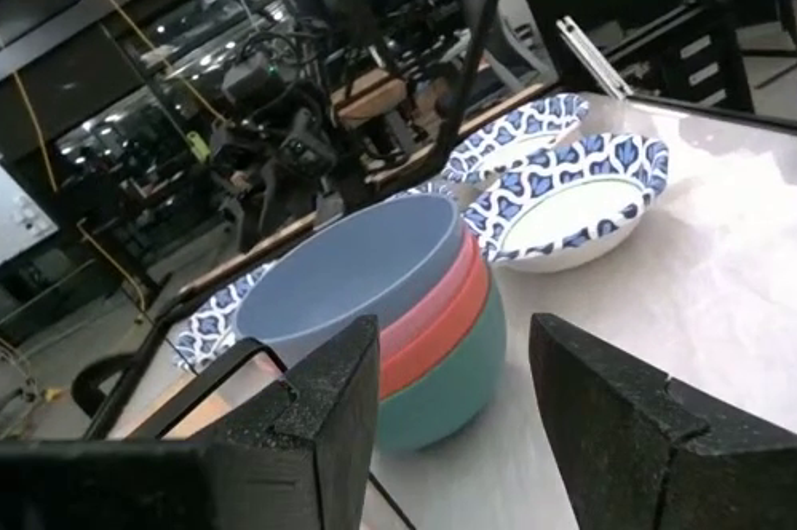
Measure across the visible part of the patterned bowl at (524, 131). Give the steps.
Physical size ≈ 15.8 cm
Edge pixels: (445, 176), (582, 98)
Apparent size = sqrt((582 - 445)^2 + (176 - 98)^2) = 158 px
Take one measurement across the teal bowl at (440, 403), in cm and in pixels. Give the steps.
Physical size ≈ 9.7 cm
Edge pixels: (388, 451), (505, 326)
Apparent size = sqrt((505 - 388)^2 + (451 - 326)^2) = 171 px
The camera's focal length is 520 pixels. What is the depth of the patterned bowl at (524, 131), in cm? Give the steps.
Distance from the camera = focal length * physical size / apparent size = 520 * 15.8 / 158 = 52.0 cm
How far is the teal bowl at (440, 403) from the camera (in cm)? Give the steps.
Distance from the camera = focal length * physical size / apparent size = 520 * 9.7 / 171 = 29.5 cm
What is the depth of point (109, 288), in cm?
233.3
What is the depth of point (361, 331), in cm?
9.5
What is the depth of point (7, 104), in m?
2.031
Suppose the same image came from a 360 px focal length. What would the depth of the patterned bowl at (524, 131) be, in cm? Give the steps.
Distance from the camera = focal length * physical size / apparent size = 360 * 15.8 / 158 = 36.0 cm
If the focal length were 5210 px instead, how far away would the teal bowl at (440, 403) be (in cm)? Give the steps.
Distance from the camera = focal length * physical size / apparent size = 5210 * 9.7 / 171 = 295.5 cm
